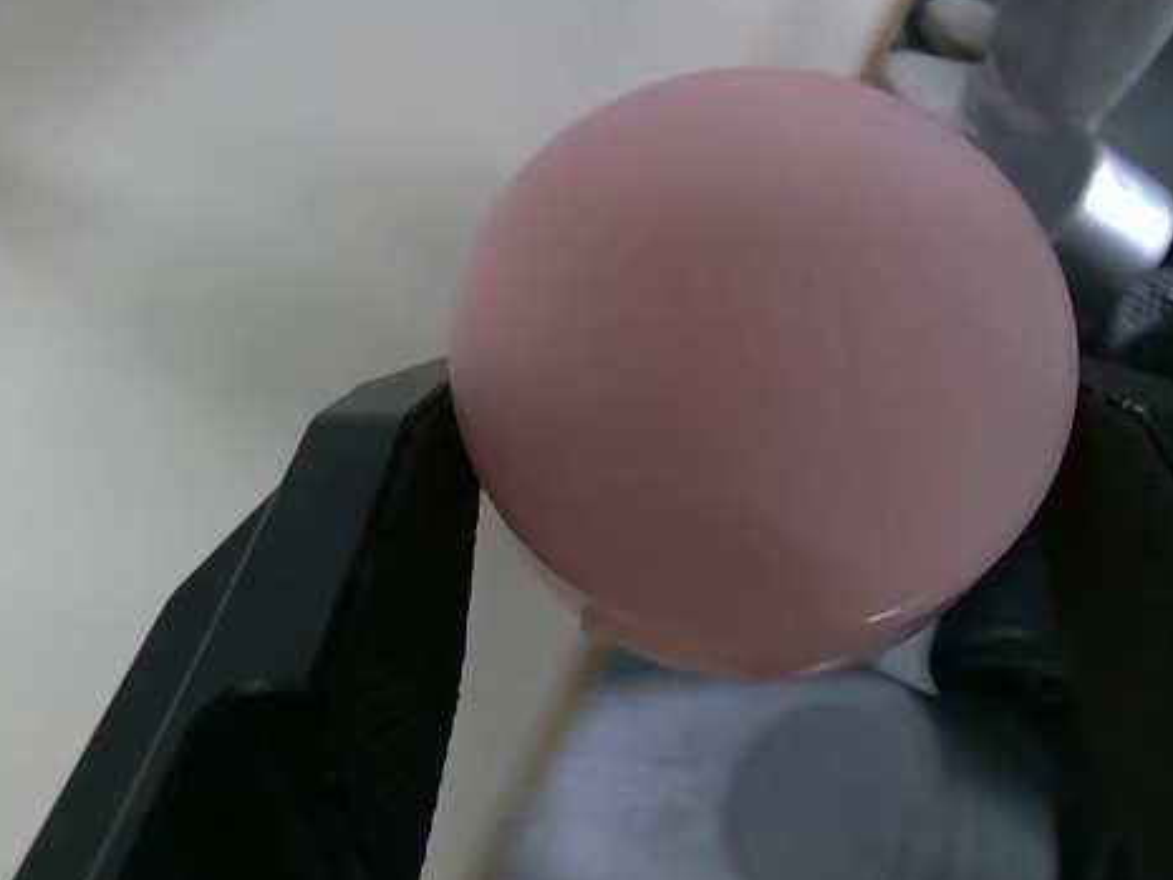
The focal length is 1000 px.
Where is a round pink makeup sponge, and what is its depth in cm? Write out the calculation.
Pixel: (768, 351)
Edges: (569, 129), (959, 593)
Apparent span = √((959 − 569)² + (593 − 129)²) = 606 px
Actual span ≈ 5.0 cm
Depth = focal length × actual span / apparent span = 1000 × 5.0 / 606 = 8.3 cm
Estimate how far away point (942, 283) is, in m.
0.08
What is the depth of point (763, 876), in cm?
25.8
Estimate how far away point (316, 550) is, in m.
0.06
